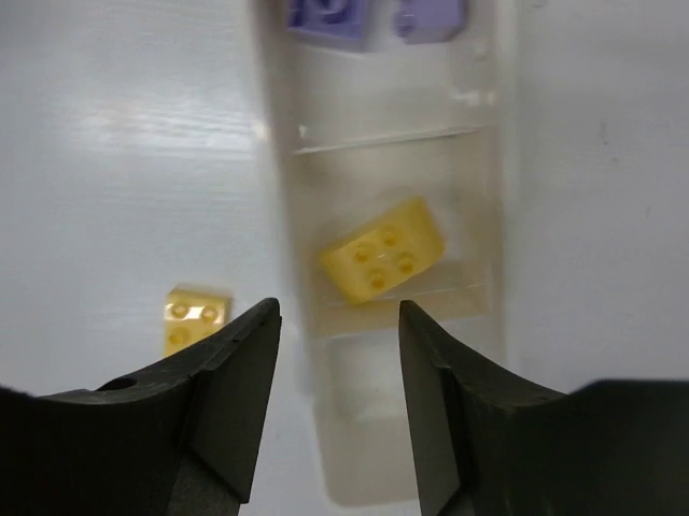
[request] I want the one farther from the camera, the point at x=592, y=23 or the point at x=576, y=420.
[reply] the point at x=592, y=23
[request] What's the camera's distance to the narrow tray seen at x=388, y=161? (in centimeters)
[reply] about 21.9 centimetres
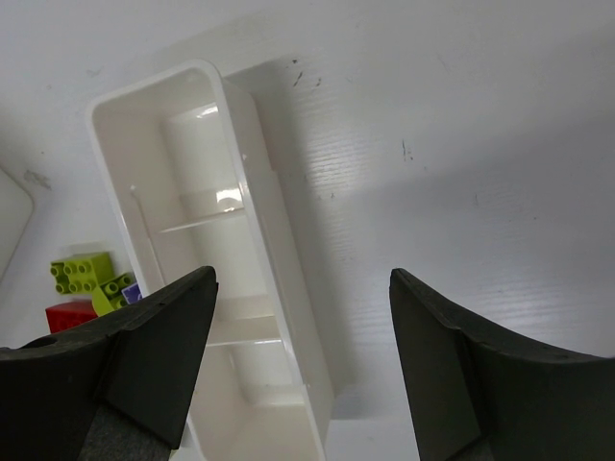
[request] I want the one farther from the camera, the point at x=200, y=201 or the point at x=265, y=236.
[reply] the point at x=200, y=201
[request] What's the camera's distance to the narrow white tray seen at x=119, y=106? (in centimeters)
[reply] about 23.4 centimetres
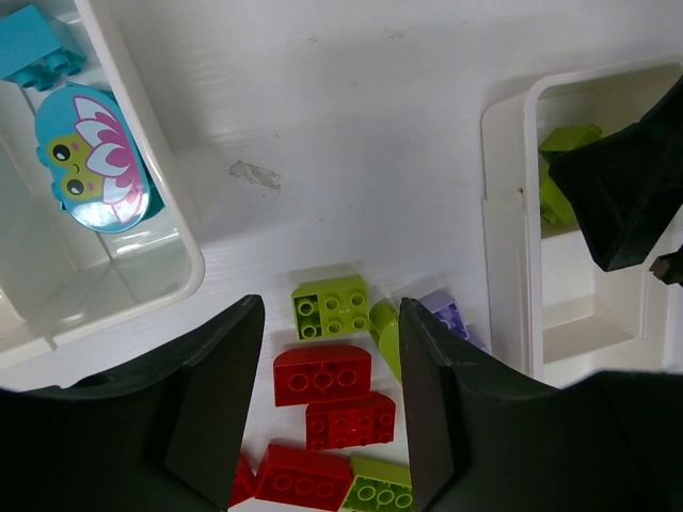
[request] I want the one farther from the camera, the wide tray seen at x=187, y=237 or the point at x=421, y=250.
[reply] the point at x=421, y=250
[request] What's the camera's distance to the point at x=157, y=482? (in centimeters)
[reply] about 7.4 centimetres
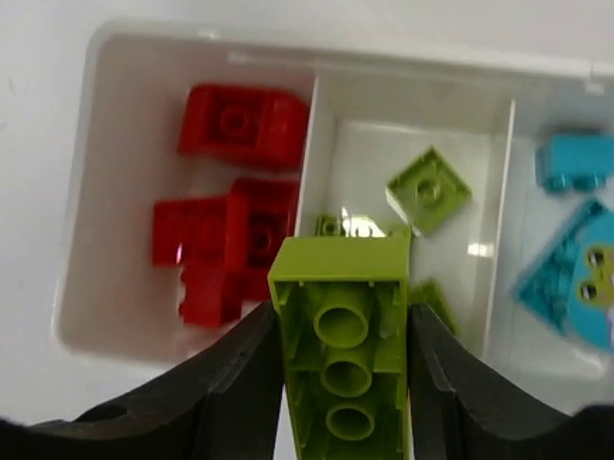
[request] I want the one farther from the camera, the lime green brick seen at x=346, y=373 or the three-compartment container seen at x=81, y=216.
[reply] the three-compartment container
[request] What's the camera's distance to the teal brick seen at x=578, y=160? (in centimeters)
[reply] about 25.3 centimetres
